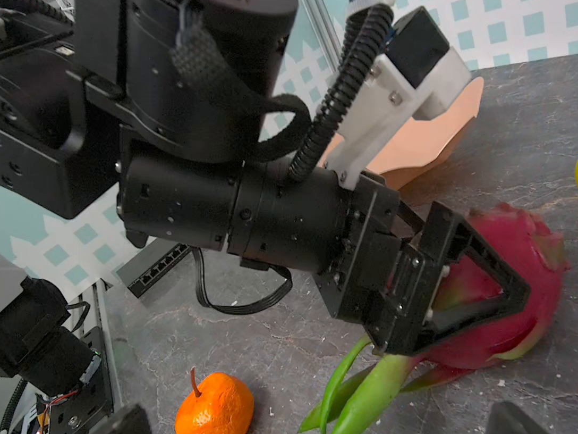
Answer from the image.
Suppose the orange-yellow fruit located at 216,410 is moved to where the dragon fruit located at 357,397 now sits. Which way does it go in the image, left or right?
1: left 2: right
2: right
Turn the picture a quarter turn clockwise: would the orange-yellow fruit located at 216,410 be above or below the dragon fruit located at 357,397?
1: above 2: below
1: above
